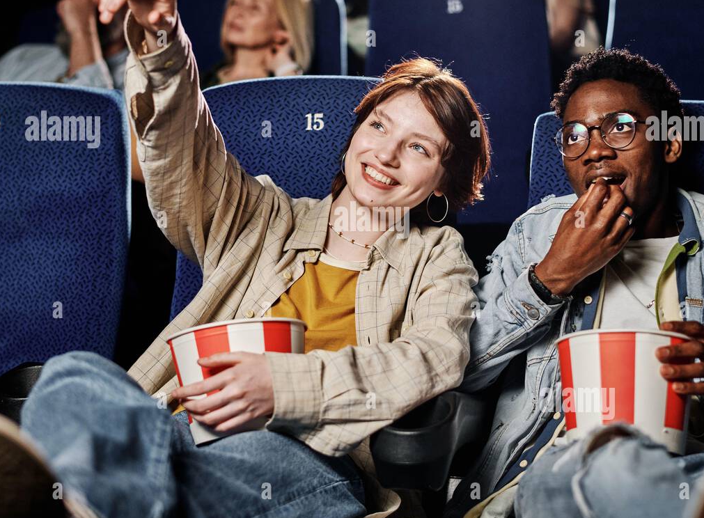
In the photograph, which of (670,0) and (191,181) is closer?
(191,181)

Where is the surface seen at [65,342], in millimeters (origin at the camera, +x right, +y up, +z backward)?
(-491, -144, -1534)

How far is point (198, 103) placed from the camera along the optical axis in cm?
132

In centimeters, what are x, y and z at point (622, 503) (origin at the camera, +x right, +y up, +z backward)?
(30, -27, -97)

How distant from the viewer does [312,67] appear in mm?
2300

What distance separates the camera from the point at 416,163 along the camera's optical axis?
141 centimetres

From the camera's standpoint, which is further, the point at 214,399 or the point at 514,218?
the point at 514,218

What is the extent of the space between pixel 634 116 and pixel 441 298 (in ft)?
1.47

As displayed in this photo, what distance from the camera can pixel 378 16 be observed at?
2.02 m

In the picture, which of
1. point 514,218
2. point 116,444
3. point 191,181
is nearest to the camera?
point 116,444

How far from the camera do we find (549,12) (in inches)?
99.1

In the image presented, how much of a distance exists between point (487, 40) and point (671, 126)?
22.7 inches

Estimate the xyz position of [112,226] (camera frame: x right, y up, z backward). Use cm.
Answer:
(-42, 6, -155)

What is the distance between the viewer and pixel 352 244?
144cm

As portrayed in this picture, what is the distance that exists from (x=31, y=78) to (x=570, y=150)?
1665mm

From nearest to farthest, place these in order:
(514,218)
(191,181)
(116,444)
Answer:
(116,444), (191,181), (514,218)

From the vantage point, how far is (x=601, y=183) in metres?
1.38

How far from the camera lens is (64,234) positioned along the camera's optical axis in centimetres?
156

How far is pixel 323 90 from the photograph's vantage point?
157cm

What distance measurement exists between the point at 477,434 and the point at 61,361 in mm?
616

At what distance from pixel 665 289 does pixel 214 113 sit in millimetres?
821

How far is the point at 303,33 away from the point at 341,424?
139 cm

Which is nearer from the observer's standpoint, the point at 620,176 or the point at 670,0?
the point at 620,176
